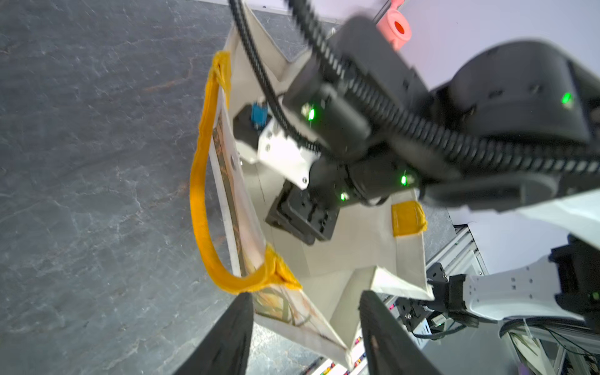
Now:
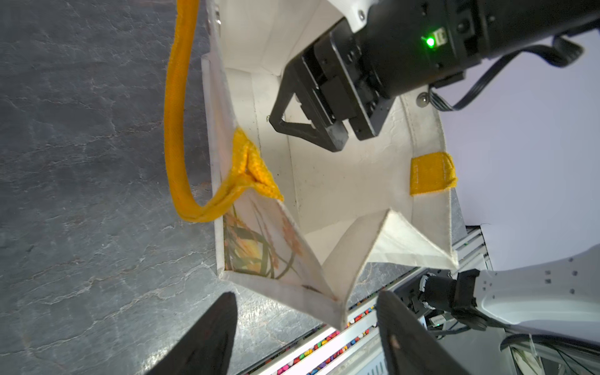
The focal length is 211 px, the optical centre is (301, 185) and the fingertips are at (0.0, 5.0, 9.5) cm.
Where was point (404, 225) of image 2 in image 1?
[389, 276]
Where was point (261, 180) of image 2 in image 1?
[286, 279]
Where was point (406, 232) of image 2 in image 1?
[391, 279]
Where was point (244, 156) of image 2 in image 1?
[274, 265]
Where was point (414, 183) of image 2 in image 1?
[395, 226]
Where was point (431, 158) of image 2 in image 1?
[406, 205]
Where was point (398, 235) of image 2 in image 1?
[386, 282]
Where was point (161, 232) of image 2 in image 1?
[189, 288]
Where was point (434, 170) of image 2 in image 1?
[409, 216]
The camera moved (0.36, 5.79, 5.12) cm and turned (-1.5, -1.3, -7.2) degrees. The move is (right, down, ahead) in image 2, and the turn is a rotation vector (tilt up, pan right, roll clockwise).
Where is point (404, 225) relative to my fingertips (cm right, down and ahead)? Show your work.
Same point in image 1: (389, 276)
Lens distortion: small, but non-square pixels can throw off triangulation
Estimated depth ≈ 13.8 cm
Right of the camera = (x - centre x) × depth / focal length = (404 - 301) × 13.8 / 211 = 6.7 cm
Down from the camera = (y - centre y) × depth / focal length = (225 - 185) × 13.8 / 211 = 2.6 cm
Offset = (right, down, depth) - fingertips = (6.7, 2.6, 13.8) - (0.0, 5.0, 9.5) = (6.7, -2.4, 4.3) cm
Would closing now pinch that exact spot? no
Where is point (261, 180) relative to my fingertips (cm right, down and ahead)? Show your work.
Same point in image 1: (286, 279)
Lens distortion: small, but non-square pixels can throw off triangulation
Estimated depth ≈ 9.5 cm
Right of the camera = (x - centre x) × depth / focal length = (261 - 301) × 9.5 / 211 = -1.8 cm
Down from the camera = (y - centre y) × depth / focal length = (180 - 185) × 9.5 / 211 = -0.2 cm
Offset = (right, down, depth) - fingertips = (-1.8, -0.2, 9.5) - (0.0, 5.0, 9.5) = (-1.8, -5.2, 0.0) cm
Would closing now pinch that exact spot? no
